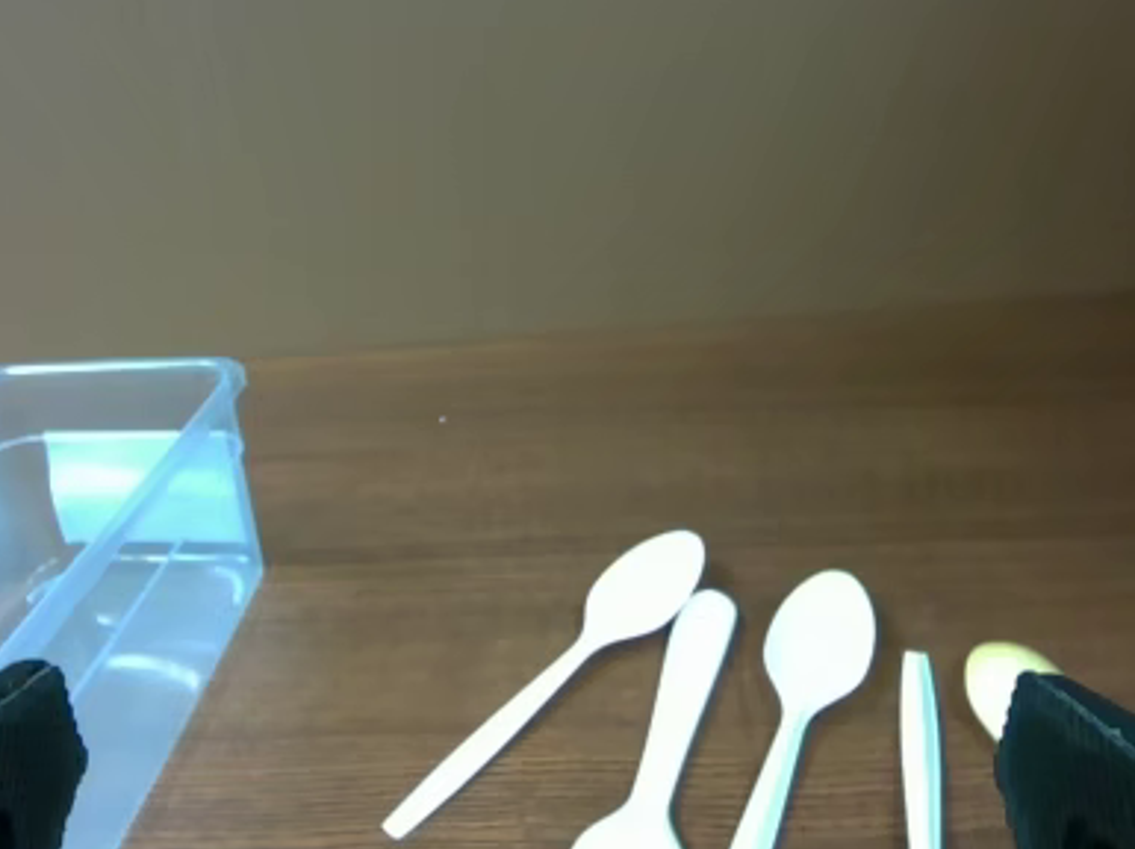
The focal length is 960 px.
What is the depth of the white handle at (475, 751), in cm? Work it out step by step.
True size ~ 9.9 cm
Opposite edges: (387, 833), (592, 645)
Size in the image = sqrt((592 - 387)**2 + (833 - 645)**2) = 278 px
Depth = focal length * true size / size in the image = 960 * 9.9 / 278 = 34.2 cm
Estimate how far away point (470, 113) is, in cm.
57.2
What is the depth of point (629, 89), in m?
0.567
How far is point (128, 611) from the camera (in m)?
0.318
